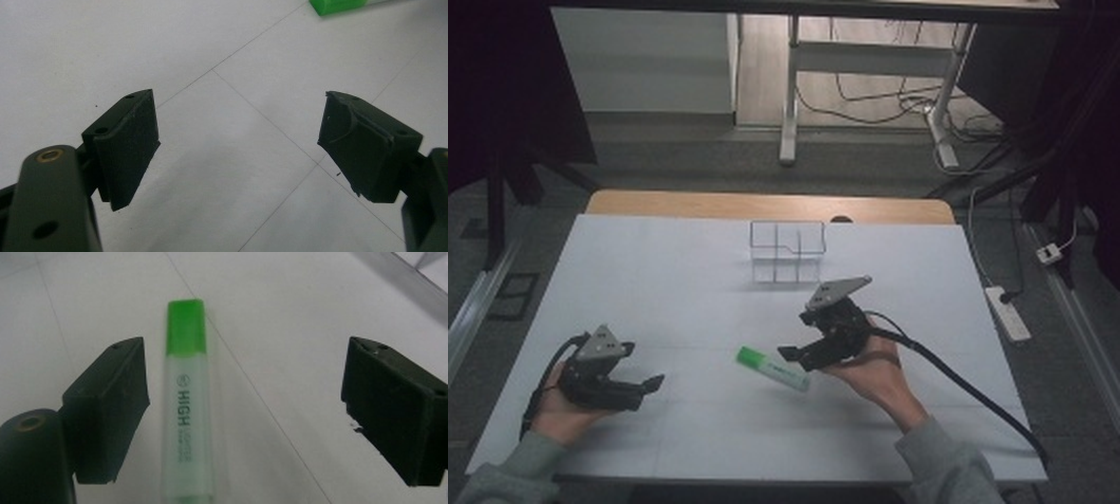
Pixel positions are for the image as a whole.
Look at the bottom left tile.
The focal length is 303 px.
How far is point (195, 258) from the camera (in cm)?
22.9
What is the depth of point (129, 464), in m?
0.160
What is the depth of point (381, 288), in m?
0.203
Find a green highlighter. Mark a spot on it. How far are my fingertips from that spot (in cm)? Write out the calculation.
Where the fingertips would meet: at (241, 362), depth ≈ 11.2 cm
Green highlighter: at (187, 396), depth ≈ 16.1 cm
Ahead = object depth - fingertip depth = 16.1 - 11.2 = 4.9 cm
Right of the fingertips ≈ -2.5 cm
Down from the fingertips ≈ 2.1 cm
Total distance = sqrt(ahead^2 + right^2 + down^2) = sqrt(4.9^2 + (-2.5)^2 + 2.1^2) = 5.9 cm
